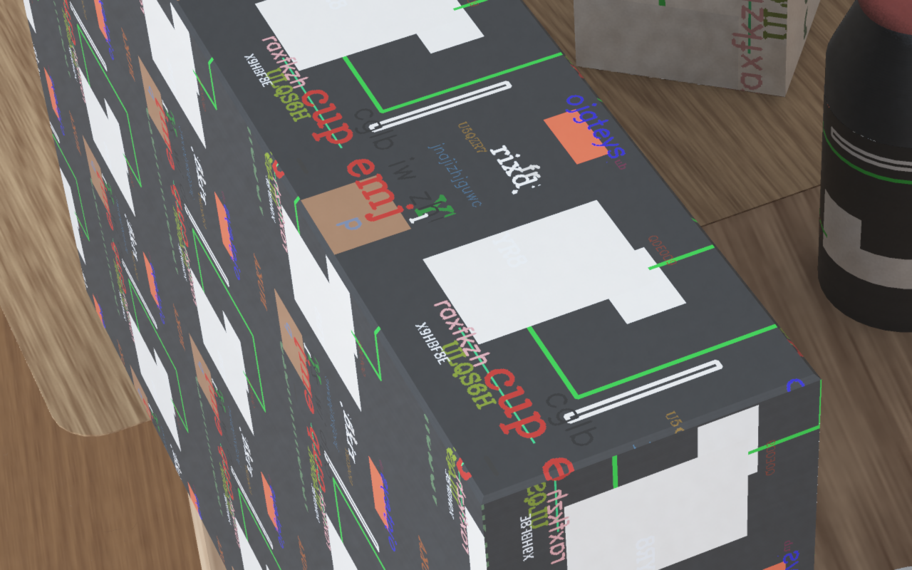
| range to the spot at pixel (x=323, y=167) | 43 centimeters. |
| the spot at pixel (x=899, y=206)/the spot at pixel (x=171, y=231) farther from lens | The spot at pixel (x=899, y=206). |
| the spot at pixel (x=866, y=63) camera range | 62 centimeters. |
